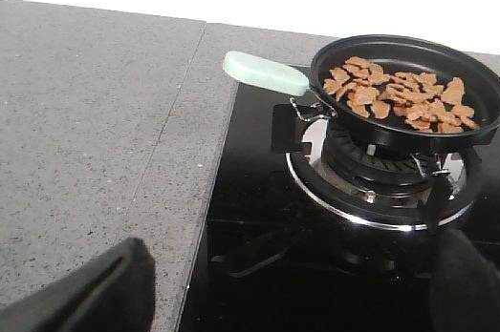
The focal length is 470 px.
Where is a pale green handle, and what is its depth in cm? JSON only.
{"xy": [255, 71], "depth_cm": 31.5}
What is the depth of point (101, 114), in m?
0.457
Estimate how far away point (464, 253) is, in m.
0.098
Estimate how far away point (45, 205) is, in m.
0.362
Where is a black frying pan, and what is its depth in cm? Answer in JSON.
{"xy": [396, 53], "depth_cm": 45.4}
